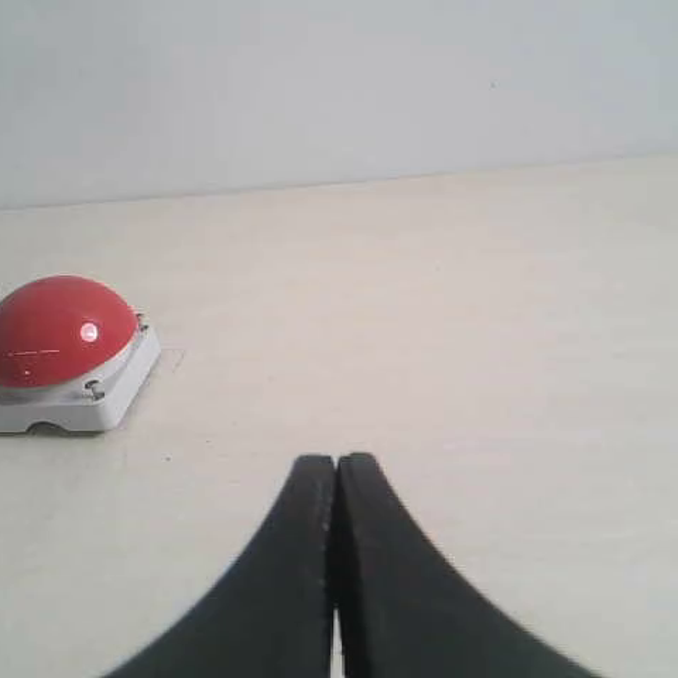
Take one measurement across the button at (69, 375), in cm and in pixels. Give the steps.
Physical size ≈ 9.2 cm
Edge pixels: (69, 276), (69, 431)
Size in pixels = 431 - 276 = 155 px
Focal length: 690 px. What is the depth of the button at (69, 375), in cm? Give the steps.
Distance = focal length · physical size / size in pixels = 690 · 9.2 / 155 = 41.0 cm
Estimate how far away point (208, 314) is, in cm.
50.4
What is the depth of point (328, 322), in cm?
47.7
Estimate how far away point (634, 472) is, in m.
0.343
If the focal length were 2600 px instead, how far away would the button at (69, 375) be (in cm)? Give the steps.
Distance = focal length · physical size / size in pixels = 2600 · 9.2 / 155 = 154.3 cm
